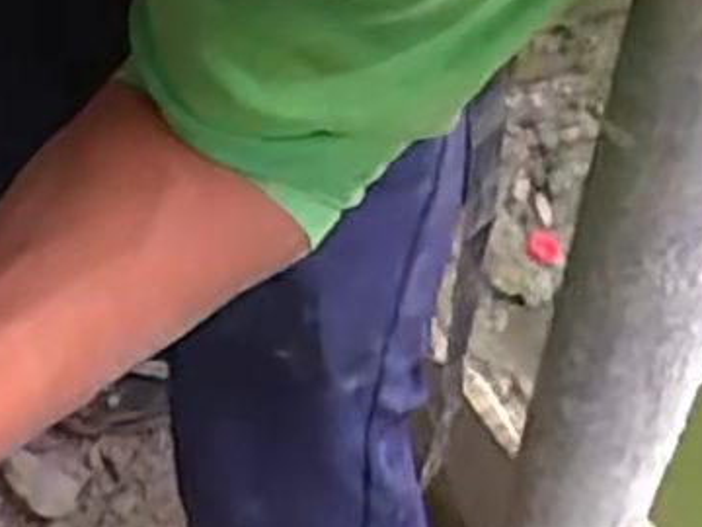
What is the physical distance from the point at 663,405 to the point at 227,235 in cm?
14.3

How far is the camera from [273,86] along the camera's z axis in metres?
0.349

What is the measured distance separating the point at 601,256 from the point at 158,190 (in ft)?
0.426

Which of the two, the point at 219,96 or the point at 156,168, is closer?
the point at 219,96

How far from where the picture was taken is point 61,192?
15.66 inches

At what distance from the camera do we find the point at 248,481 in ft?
2.092

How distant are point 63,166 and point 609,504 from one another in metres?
0.217

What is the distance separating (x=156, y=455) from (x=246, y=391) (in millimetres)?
557

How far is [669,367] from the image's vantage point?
1.357 feet

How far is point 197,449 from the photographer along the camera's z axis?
67.9cm

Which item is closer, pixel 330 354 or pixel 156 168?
pixel 156 168

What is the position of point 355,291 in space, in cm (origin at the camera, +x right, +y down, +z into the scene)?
(0.2, 1.2, 59.7)

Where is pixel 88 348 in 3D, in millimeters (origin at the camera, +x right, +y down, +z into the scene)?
(-75, 25, 380)

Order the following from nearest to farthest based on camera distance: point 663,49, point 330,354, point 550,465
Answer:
point 663,49
point 550,465
point 330,354

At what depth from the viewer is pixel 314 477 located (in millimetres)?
637

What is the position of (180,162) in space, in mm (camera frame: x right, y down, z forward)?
(-52, -31, 406)

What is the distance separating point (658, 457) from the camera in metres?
0.455

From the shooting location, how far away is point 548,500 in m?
0.484

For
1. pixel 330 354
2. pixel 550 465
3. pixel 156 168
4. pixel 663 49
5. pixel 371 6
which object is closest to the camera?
pixel 371 6

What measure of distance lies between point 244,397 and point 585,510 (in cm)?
19.6

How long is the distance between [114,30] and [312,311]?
0.187 meters

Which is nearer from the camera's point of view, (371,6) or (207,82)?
(371,6)

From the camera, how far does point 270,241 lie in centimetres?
43.1
